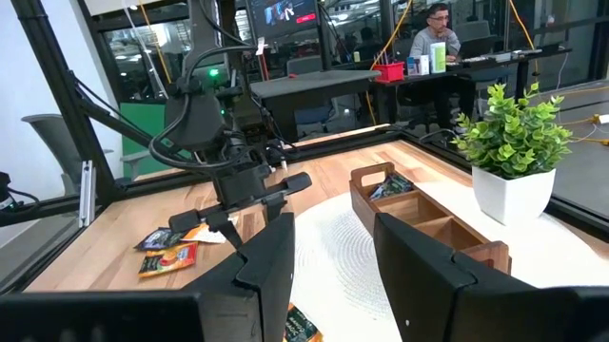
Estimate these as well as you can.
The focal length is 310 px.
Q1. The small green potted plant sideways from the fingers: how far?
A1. 21.4 cm right

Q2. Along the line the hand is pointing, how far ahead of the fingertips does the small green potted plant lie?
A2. 23.9 cm

